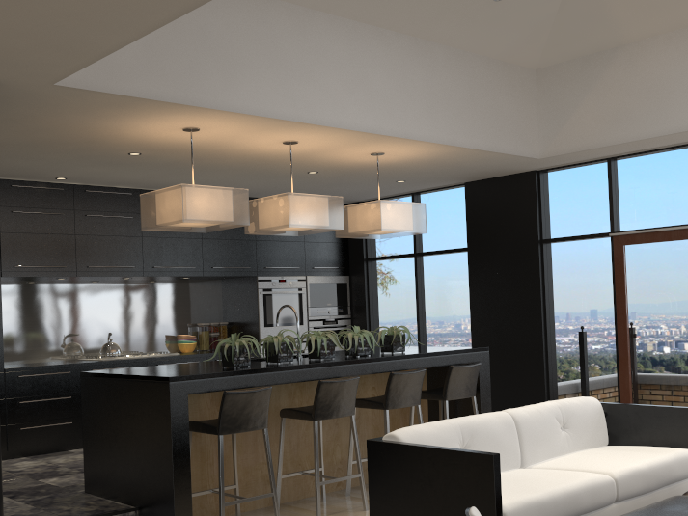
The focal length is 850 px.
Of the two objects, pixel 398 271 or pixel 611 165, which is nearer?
pixel 611 165

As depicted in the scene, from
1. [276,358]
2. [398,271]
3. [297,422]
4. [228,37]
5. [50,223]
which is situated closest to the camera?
[228,37]

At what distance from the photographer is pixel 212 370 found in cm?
545

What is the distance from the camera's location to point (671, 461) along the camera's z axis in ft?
16.0

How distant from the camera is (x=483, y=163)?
8005mm

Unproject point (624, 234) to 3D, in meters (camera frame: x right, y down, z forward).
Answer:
(2.54, -0.20, 7.84)

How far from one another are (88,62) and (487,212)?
542cm

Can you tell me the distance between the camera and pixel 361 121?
6345 millimetres

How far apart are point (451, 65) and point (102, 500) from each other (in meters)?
4.34

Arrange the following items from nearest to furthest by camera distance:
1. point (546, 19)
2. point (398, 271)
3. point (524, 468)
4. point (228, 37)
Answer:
1. point (524, 468)
2. point (228, 37)
3. point (546, 19)
4. point (398, 271)

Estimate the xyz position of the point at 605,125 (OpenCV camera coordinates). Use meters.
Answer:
(2.23, -1.12, 7.43)

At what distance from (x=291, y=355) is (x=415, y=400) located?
41.8 inches

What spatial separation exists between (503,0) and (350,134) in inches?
61.7

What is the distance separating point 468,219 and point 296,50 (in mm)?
3718

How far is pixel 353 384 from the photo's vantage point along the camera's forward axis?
19.5 feet

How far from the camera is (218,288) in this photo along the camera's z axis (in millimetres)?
9916

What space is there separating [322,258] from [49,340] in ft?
10.8

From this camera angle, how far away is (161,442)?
5.10 m

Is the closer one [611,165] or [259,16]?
[259,16]

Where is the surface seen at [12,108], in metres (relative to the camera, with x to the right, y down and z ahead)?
(-2.02, -0.91, 5.17)

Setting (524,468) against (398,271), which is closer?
(524,468)

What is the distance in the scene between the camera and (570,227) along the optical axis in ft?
27.4

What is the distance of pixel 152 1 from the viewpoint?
357cm
